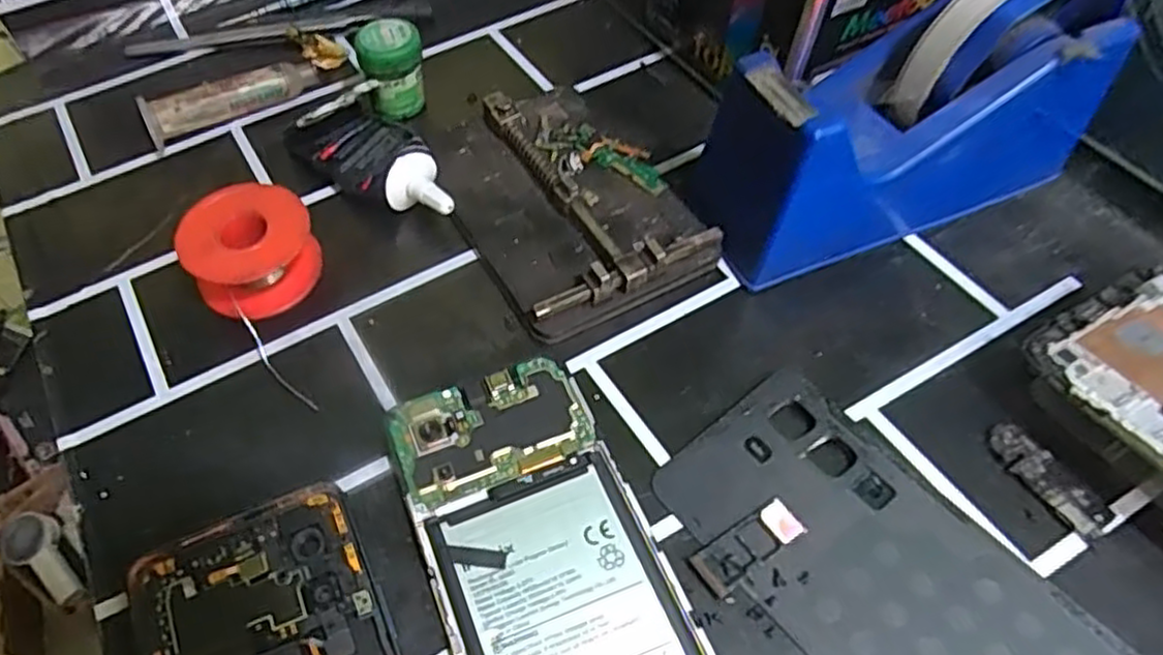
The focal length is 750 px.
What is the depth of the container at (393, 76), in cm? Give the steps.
Endpoints: (381, 18), (406, 122)
Physical span ≈ 5.3 cm
Span in pixels = √((406 - 381)² + (122 - 18)²) = 107 px
Distance from the camera = focal length · physical span / span in pixels = 750 · 5.3 / 107 = 37.1 cm
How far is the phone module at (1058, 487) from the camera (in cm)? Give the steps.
Endpoints: (990, 428), (1105, 531)
Physical span ≈ 5.2 cm
Span in pixels = √((1105 - 990)² + (531 - 428)²) = 154 px
Distance from the camera = focal length · physical span / span in pixels = 750 · 5.2 / 154 = 25.3 cm
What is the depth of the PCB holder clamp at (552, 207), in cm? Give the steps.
Endpoints: (494, 91), (639, 308)
Physical span ≈ 11.6 cm
Span in pixels = √((639 - 494)² + (308 - 91)²) = 261 px
Distance from the camera = focal length · physical span / span in pixels = 750 · 11.6 / 261 = 33.3 cm
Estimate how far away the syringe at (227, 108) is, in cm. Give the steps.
Endpoints: (144, 126), (308, 64)
Physical span ≈ 9.0 cm
Span in pixels = √((308 - 144)² + (126 - 64)²) = 175 px
Distance from the camera = focal length · physical span / span in pixels = 750 · 9.0 / 175 = 38.6 cm
